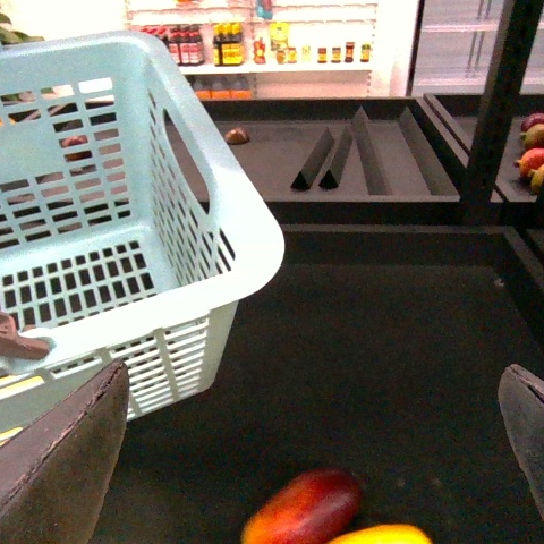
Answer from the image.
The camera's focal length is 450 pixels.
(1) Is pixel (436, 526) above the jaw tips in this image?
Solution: No.
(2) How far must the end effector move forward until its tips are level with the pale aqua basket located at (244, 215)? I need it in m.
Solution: 0.150 meters in the pointing direction.
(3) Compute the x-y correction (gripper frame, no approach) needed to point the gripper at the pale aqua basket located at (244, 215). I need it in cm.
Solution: The gripper should go 2.6 centimeters left and 2.3 centimeters down.
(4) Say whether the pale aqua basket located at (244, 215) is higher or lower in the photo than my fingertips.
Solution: In the photo, the pale aqua basket located at (244, 215) appears higher than the fingertips.
